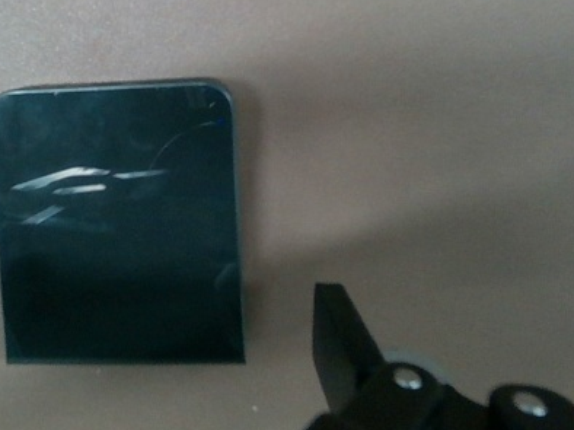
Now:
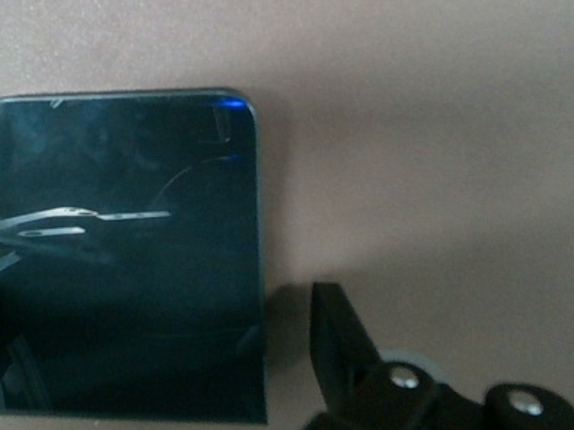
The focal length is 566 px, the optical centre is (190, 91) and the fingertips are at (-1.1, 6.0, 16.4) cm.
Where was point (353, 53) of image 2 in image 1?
[319, 46]
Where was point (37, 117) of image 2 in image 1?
[41, 107]
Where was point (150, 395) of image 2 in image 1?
[144, 341]
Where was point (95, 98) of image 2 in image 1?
[92, 89]
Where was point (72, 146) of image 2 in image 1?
[73, 132]
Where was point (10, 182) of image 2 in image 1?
[20, 164]
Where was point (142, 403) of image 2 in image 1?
[137, 348]
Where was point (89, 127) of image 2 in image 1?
[88, 115]
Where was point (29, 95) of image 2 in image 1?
[34, 87]
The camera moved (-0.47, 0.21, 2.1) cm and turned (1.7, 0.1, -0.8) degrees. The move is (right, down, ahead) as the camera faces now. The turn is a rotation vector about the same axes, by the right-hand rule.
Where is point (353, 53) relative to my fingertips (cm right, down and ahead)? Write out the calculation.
Same point in image 1: (319, 46)
Lens distortion: small
Without the rotation = (319, 46) rotated by (-1.7, -0.1, 0.8) degrees = (318, 65)
Parallax in x = 318 - 353 = -35 px
Pixels from centre = 318 - 190 = 128 px
Depth = (focal length * move right - pixels from centre * move ahead) / parallax = (566 * (-0.47) - 128 * 2.1) / (-35) = (-266.02 - 268.8) / (-35) = -534.82 / (-35) = 15.3 cm
Right of the camera = (x - centre x) * depth / focal length = (353 - 190) * 15.3 / 566 = 4.4 cm
Down from the camera = (y - centre y) * depth / focal length = (53 - 91) * 15.3 / 566 = -1.0 cm
Offset = (right, down, depth) - fingertips = (4.4, -1.0, 15.3) - (-1.1, 6.0, 16.4) = (5.5, -7.0, -1.1) cm
Would closing now pinch that exact spot? no
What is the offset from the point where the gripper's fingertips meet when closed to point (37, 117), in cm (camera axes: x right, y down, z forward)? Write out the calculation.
Same point in image 1: (41, 107)
Lens distortion: small
Without the rotation = (41, 107) rotated by (-1.7, -0.1, 0.8) degrees = (39, 122)
Parallax in y = 122 - 117 = 5 px, too small to triangulate
Depth ~ 14.6 cm
Right of the camera = (x - centre x) * depth / focal length = (37 - 190) * 14.6 / 566 = -3.9 cm
Down from the camera = (y - centre y) * depth / focal length = (117 - 91) * 14.6 / 566 = 0.7 cm
Offset = (right, down, depth) - fingertips = (-3.9, 0.7, 14.6) - (-1.1, 6.0, 16.4) = (-2.8, -5.3, -1.8) cm
Would closing now pinch that exact spot? no
